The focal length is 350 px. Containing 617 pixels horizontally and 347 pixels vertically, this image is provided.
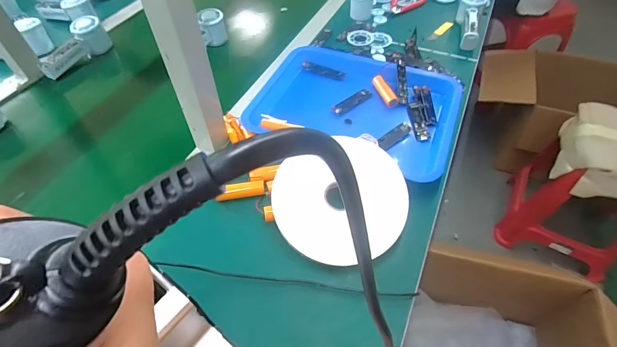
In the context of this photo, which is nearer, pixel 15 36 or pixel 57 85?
pixel 15 36

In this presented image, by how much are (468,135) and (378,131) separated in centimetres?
120.3

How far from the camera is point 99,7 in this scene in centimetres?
89.5

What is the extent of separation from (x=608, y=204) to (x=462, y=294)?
1.720 ft

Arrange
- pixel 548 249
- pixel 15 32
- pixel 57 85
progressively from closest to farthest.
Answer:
pixel 15 32 < pixel 57 85 < pixel 548 249

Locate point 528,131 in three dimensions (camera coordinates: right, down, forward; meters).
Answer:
(0.793, -0.153, 1.251)

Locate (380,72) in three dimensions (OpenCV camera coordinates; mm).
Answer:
(136, -192, 655)

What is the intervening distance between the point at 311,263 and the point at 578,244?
1.074 metres

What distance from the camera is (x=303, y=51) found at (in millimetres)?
691

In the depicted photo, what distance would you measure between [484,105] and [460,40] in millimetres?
920

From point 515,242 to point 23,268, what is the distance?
142.9 cm

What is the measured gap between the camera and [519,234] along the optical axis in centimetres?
121.9

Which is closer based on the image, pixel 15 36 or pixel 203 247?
pixel 203 247

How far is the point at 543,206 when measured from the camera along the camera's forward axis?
3.649ft

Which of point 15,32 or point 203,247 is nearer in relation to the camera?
point 203,247

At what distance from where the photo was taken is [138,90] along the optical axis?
647 mm

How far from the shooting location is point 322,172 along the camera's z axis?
48.0cm

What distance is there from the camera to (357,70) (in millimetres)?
679

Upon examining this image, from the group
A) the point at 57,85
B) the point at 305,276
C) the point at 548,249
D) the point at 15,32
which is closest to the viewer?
the point at 305,276

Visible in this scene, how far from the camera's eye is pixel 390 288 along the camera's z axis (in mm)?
428

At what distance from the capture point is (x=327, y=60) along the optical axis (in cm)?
69.2

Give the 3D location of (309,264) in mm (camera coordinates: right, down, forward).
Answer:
(1, 116, 439)

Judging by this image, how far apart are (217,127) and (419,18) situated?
0.573m
